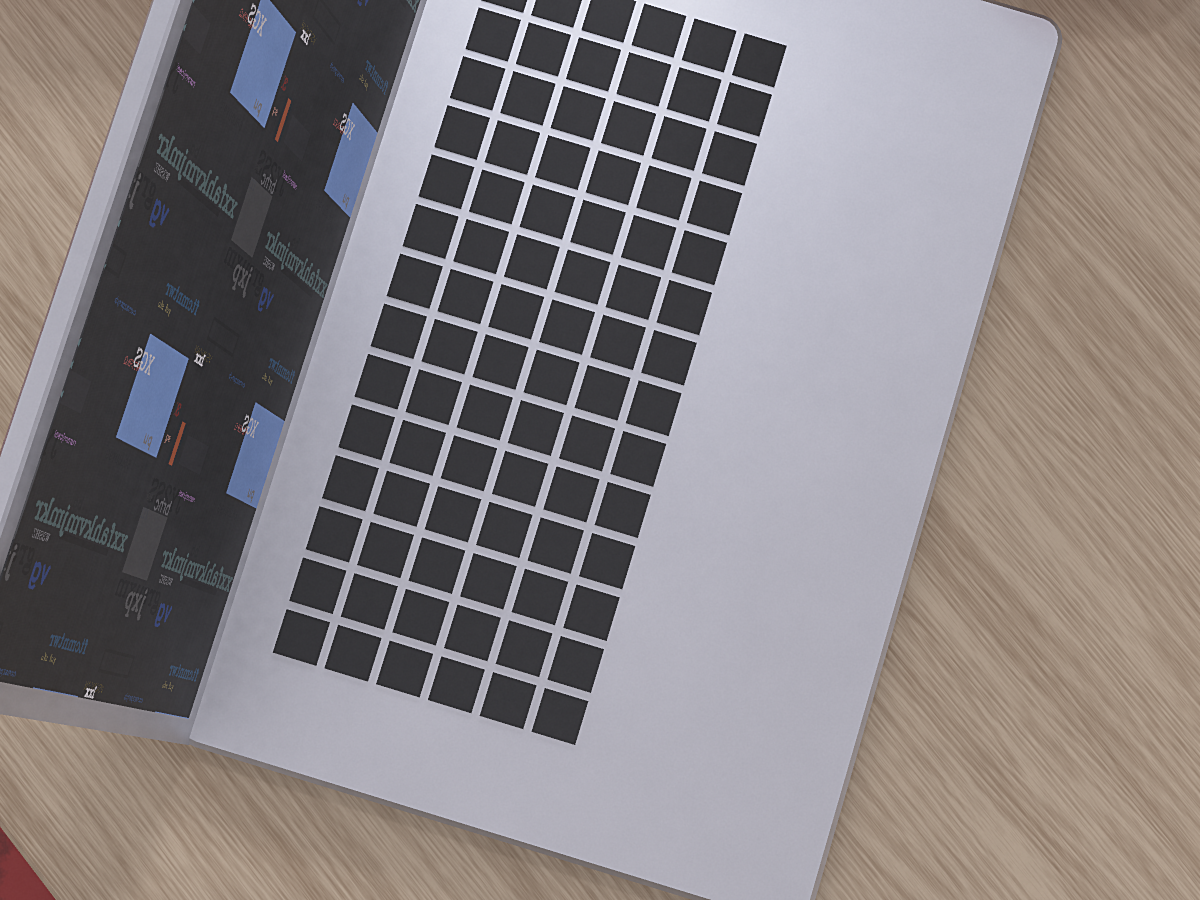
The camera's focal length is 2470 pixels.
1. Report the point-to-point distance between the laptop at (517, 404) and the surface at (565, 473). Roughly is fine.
Straight line: 3 centimeters.
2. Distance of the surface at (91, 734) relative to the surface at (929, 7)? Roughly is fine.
It's about 40 centimeters.
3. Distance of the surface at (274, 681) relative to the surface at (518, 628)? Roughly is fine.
Estimated: 9 centimeters.
